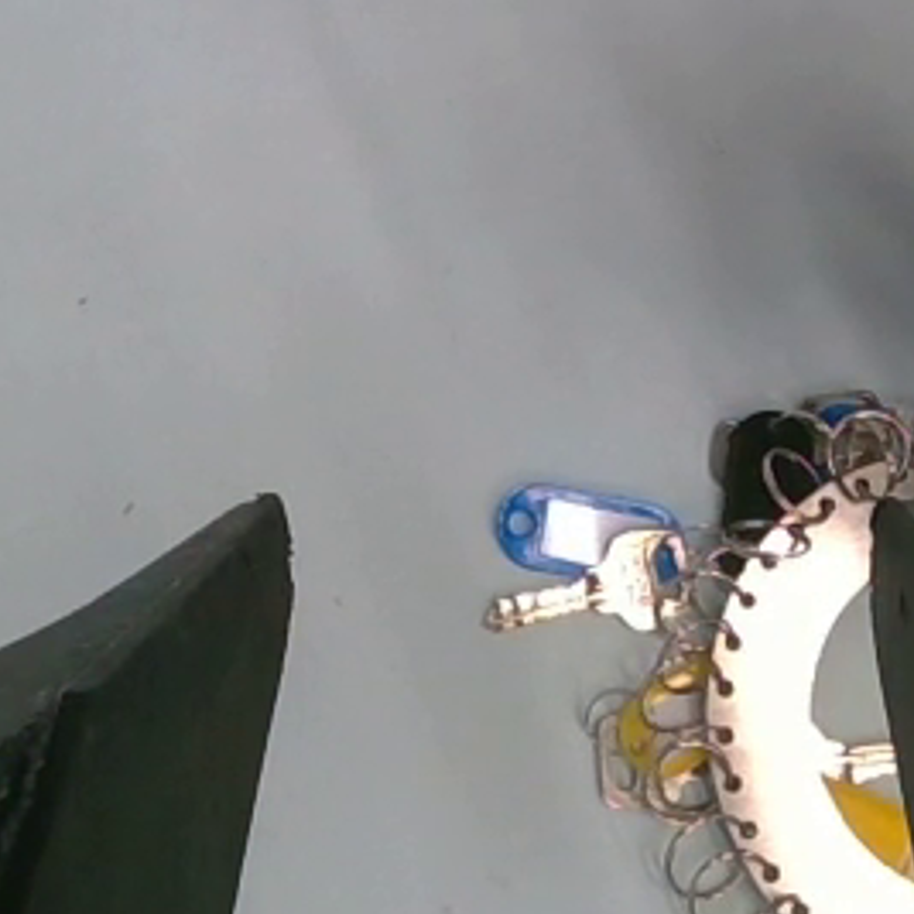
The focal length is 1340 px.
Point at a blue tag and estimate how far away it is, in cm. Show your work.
Pixel: (556, 528)
Endpoints: (576, 578), (590, 493)
Apparent span = √((590 - 576)² + (578 - 493)²) = 86 px
Physical span ≈ 2.2 cm
Distance from the camera = focal length × physical span / apparent span = 1340 × 2.2 / 86 = 34.3 cm
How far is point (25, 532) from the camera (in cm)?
32.0
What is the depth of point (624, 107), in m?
0.386
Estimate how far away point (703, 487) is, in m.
0.353
